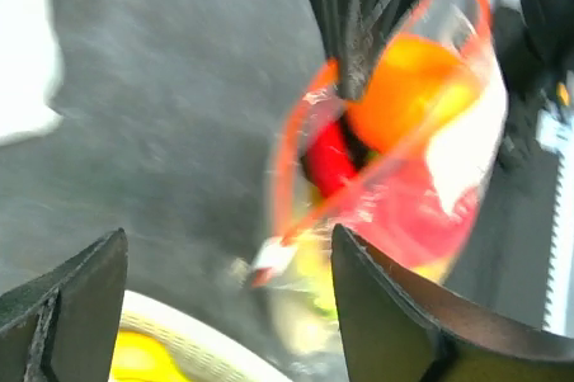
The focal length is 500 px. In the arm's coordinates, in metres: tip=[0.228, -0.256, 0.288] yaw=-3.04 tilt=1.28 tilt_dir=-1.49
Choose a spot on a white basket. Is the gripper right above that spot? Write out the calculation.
White basket: pixel (239, 361)
Spot straight below the gripper: (204, 333)
Offset right in the picture: about 0.022 m
Offset up in the picture: about -0.025 m
Picture right, in the arm's axes = (cos(yaw), sin(yaw)) = (cos(-3.04), sin(-3.04)) = (-0.995, -0.101)
Picture up, in the arm's axes = (-sin(yaw), cos(yaw)) = (0.101, -0.995)
Move = offset right * picture right + offset up * picture up = 0.022 * (-0.995, -0.101) + (-0.025) * (0.101, -0.995) = (-0.024, 0.023) m
New position = tip + move = (0.228, -0.256) + (-0.024, 0.023) = (0.204, -0.233) m
Distance to move = sqrt((-0.024)^2 + 0.023^2) = 0.033 m
Lined up (within 0.02 m)? 0.033 >= 0.02, so no
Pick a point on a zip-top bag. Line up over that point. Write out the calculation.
Zip-top bag: pixel (415, 164)
Spot straight below the gripper: (204, 333)
Offset right in the picture: about 0.104 m
Offset up in the picture: about 0.067 m
Picture right, in the arm's axes = (cos(yaw), sin(yaw)) = (cos(-3.04), sin(-3.04)) = (-0.995, -0.101)
Picture up, in the arm's axes = (-sin(yaw), cos(yaw)) = (0.101, -0.995)
Move = offset right * picture right + offset up * picture up = 0.104 * (-0.995, -0.101) + 0.067 * (0.101, -0.995) = (-0.097, -0.077) m
New position = tip + move = (0.228, -0.256) + (-0.097, -0.077) = (0.131, -0.333) m
Distance to move = sqrt((-0.097)^2 + (-0.077)^2) = 0.124 m
Lined up already (within 0.02 m)? 0.124 >= 0.02, so no
